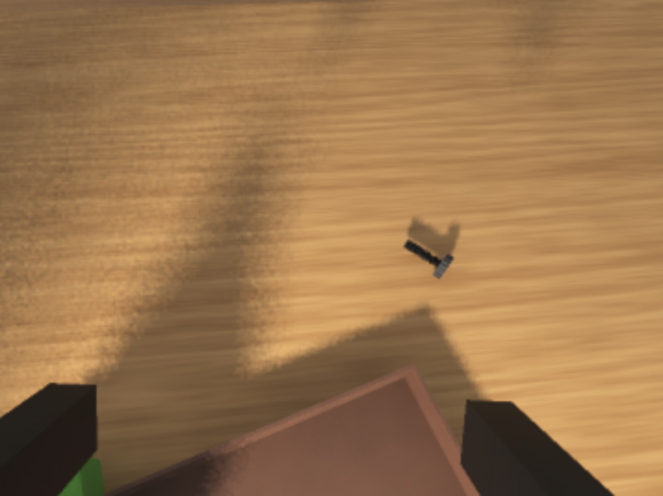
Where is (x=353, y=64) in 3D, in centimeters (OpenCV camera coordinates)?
(2.2, -19.7, 45.3)

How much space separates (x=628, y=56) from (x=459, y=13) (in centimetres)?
19.3

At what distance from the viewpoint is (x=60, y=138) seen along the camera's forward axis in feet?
1.189

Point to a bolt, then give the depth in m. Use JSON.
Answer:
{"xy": [429, 259], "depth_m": 0.314}

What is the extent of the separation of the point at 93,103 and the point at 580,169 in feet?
1.513

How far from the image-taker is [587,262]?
33.9 cm

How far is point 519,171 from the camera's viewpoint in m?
0.387

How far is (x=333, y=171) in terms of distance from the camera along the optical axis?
1.208 ft

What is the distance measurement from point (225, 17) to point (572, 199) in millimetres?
417

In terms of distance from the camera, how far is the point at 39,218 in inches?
12.43

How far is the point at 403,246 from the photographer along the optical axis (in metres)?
0.320

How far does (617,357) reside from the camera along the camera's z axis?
29.8 centimetres

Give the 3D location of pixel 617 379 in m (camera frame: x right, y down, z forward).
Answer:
(0.190, 0.089, 0.290)

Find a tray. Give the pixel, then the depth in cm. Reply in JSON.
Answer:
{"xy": [348, 483], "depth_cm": 23.6}

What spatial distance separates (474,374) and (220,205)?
23.0 centimetres

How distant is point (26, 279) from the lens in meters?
0.287
